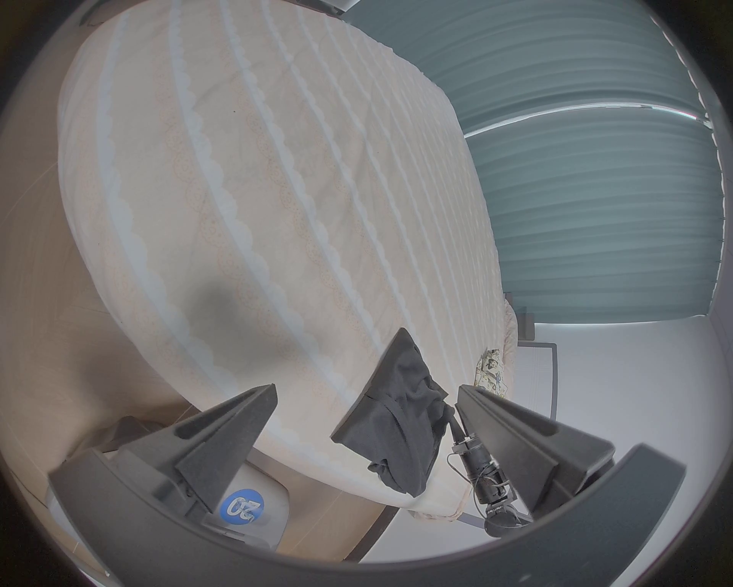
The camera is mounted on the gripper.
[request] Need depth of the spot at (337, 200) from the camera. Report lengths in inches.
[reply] ~8.4 in
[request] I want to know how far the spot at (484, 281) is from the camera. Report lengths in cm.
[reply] ~78.7 cm
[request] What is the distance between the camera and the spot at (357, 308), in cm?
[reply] ~23.1 cm
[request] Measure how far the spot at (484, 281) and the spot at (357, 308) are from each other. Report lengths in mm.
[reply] ~769 mm
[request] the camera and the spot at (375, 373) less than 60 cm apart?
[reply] Yep
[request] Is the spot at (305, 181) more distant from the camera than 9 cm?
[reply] Yep
